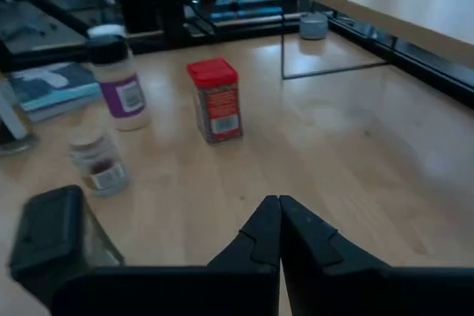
fingertip-to-tan-lidded spice jar at (94, 154) distance:
0.216 m
side offset from the fingertips to the red-lidded tin at (212, 74):
Left: 0.053 m
Hand cam up/down from the gripper axis for the red-lidded tin at (212, 74):
Up
the red-lidded tin at (212, 74) depth (from camera):
0.306 m
